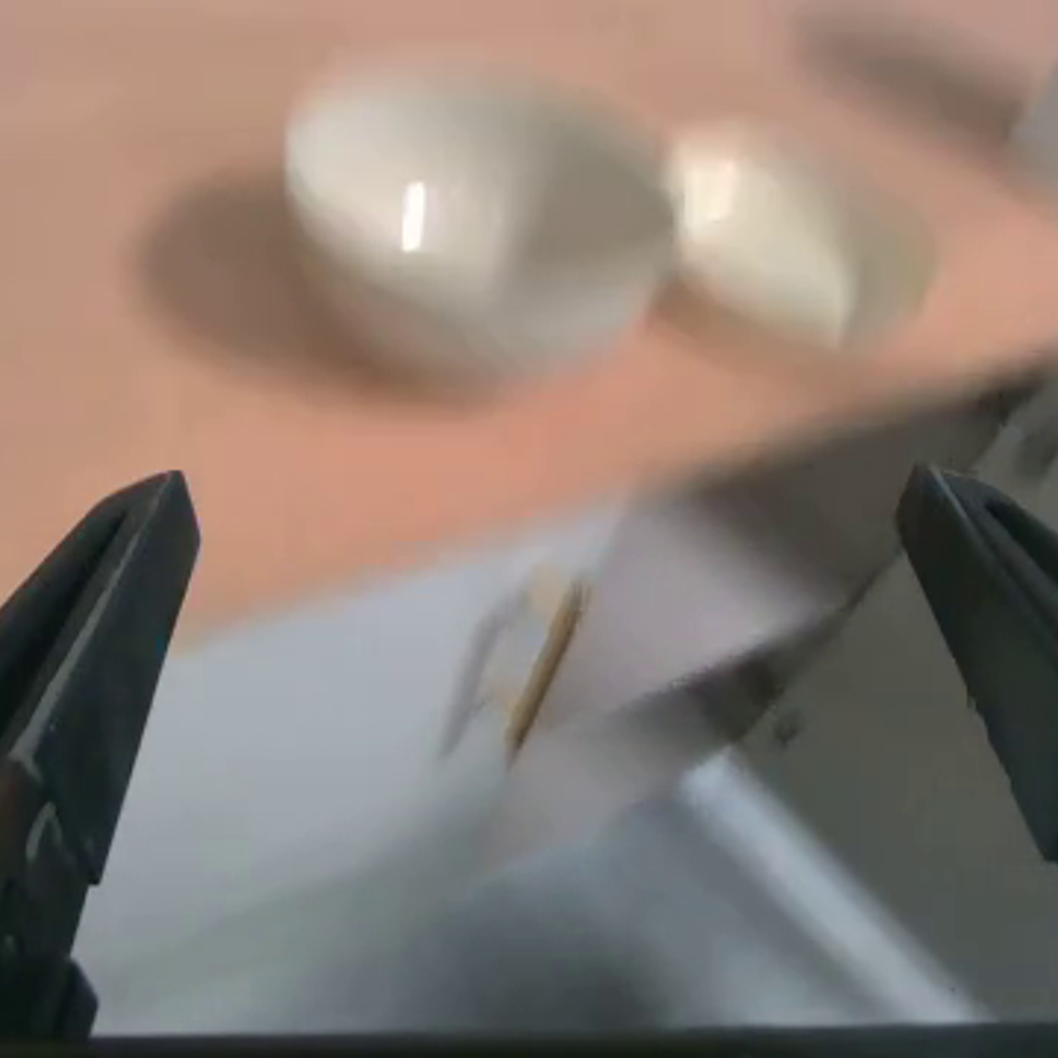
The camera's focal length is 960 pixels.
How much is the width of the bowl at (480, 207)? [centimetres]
I'd say 13.7 cm.
